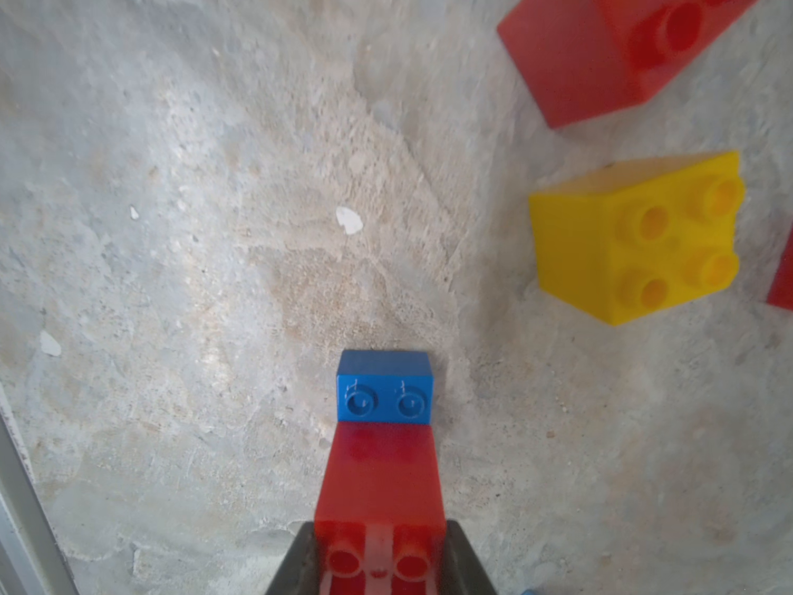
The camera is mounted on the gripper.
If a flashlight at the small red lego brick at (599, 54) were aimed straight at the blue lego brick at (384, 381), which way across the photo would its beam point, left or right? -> left
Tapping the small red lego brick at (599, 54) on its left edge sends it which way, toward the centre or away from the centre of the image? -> away from the centre
